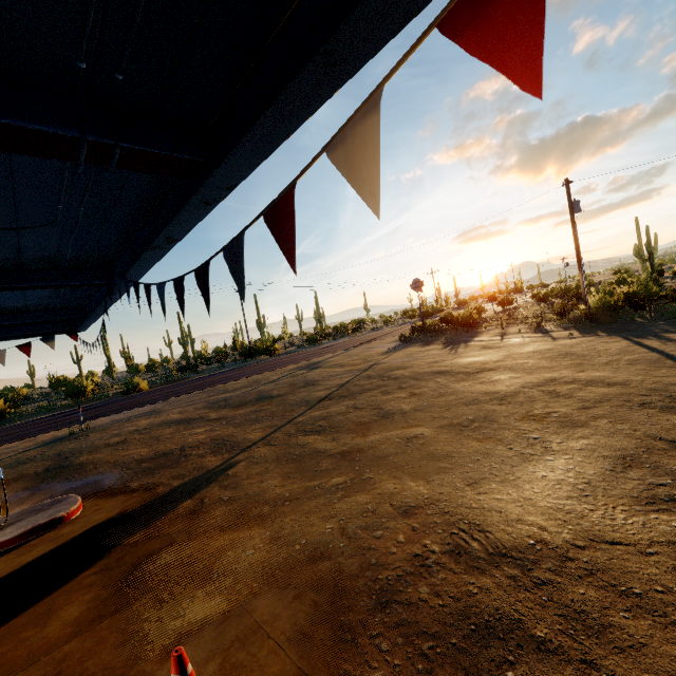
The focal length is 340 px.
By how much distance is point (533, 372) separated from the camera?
11.1m

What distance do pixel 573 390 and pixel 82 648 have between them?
33.9 ft

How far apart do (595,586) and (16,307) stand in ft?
31.4

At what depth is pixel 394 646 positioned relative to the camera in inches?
119

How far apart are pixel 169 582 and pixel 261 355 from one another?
110ft

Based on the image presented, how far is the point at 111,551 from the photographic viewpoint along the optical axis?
5.39 meters

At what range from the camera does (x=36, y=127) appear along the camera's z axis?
166cm

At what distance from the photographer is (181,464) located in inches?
350

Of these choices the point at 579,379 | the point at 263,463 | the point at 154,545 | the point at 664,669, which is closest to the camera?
the point at 664,669

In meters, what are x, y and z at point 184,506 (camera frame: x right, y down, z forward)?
(-2.97, 3.25, 6.53)

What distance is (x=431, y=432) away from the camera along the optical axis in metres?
7.81

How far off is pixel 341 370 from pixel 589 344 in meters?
11.0

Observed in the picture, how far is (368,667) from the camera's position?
9.44 ft

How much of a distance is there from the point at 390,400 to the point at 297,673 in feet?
27.3

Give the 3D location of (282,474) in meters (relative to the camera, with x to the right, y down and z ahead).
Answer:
(-1.17, 2.88, 7.12)

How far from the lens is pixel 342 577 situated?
3955 millimetres

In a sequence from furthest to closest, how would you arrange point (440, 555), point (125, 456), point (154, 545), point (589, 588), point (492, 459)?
1. point (125, 456)
2. point (492, 459)
3. point (154, 545)
4. point (440, 555)
5. point (589, 588)

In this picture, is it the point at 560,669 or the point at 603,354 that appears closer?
the point at 560,669

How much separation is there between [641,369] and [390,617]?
10.2 metres

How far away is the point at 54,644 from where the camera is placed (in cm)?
372

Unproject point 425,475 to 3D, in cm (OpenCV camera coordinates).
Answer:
(154, 243, 596)

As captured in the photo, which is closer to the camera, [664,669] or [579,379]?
[664,669]
